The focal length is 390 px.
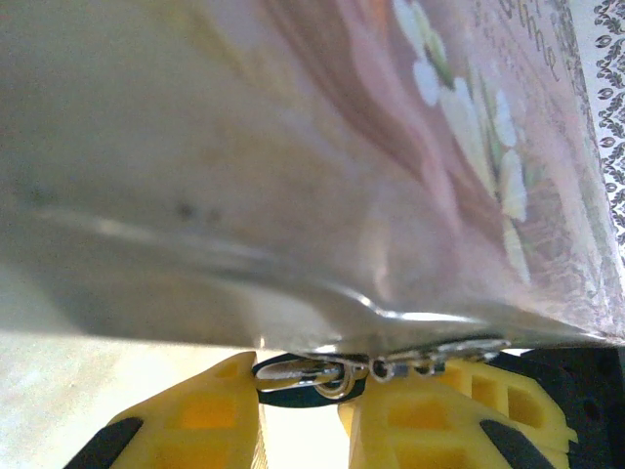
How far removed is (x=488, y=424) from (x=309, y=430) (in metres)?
0.145

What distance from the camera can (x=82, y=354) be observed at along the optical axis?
0.394 feet

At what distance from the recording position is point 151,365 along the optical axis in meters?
0.135

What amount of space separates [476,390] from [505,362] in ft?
0.047

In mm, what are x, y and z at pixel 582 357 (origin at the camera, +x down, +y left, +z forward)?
(43, -100, 137)

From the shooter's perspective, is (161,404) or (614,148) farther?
(614,148)

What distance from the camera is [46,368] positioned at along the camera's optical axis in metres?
0.113

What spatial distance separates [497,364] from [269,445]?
0.327ft

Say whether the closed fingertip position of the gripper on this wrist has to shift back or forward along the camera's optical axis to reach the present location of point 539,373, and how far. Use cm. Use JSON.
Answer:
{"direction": "forward", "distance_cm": 3.1}

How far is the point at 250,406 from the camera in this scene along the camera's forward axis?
0.072 meters

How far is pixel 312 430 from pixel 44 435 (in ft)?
0.388

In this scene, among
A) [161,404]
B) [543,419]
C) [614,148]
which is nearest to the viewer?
[161,404]

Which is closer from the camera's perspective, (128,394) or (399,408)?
(399,408)

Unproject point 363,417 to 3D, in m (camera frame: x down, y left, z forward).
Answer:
(0.033, -0.011, 0.071)

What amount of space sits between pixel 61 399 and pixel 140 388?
24mm

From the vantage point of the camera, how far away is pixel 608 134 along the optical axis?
0.475 metres

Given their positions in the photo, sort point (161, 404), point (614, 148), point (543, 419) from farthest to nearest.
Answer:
point (614, 148)
point (543, 419)
point (161, 404)

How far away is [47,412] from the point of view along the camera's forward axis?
4.49 inches

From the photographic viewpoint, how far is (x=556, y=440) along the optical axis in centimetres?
11.2

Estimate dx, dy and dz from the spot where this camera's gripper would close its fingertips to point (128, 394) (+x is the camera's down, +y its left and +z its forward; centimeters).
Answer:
(1.9, 6.1, 3.6)

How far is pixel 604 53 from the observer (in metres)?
0.450

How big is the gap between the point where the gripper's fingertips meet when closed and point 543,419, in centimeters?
7.6

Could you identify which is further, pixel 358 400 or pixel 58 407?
pixel 58 407

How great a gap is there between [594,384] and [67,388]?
0.566ft

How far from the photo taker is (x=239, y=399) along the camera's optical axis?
72 millimetres

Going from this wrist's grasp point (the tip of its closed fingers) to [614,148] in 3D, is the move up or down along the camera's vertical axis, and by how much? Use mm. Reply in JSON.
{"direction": "up", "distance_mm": 147}

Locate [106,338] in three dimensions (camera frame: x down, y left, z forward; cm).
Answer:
(3.3, 6.5, 12.5)
